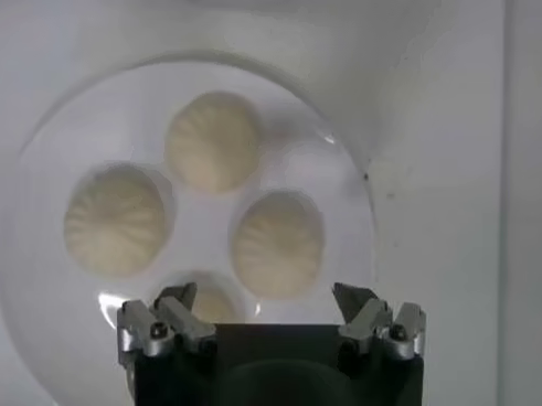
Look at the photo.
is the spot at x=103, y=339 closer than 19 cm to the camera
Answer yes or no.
no
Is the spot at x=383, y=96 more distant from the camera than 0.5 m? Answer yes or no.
no
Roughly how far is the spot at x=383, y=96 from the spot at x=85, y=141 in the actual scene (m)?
0.27
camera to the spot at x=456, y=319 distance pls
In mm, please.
354
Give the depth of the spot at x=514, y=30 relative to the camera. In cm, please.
37
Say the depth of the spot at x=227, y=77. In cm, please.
29
